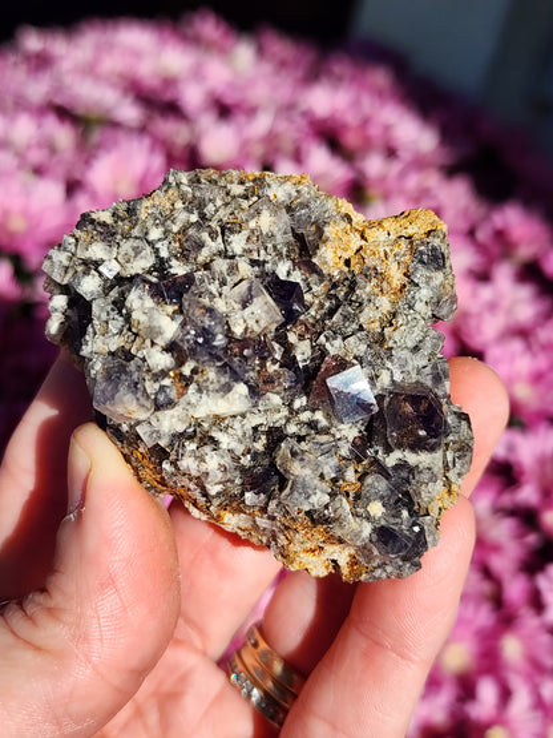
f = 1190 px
The z-distance from the camera to the mineral specimen is 21.3 centimeters.
Measured in 3D, the distance from the spot at [346, 491] to the mineral specimen seen at [271, 362] is 2.7 centimeters.
The distance from the spot at [197, 216] to the spot at [283, 261] is 1.8 centimeters.
Measured from the camera, the spot at [283, 261] is 21.8 centimeters away.
Of the two, the spot at [521, 353] and the spot at [197, 216], the one nearest the camera is the spot at [197, 216].
From the look of it, the spot at [346, 491] is 21.4 centimeters from the camera.
